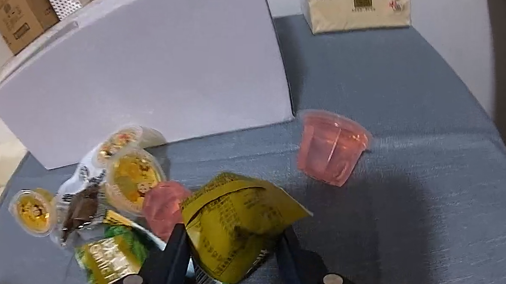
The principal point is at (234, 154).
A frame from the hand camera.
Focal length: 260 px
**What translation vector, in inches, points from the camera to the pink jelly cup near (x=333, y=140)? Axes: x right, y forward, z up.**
[2.2, 5.2, 0.5]

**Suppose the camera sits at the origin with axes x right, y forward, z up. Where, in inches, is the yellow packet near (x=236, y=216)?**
[0.1, 4.2, -0.9]

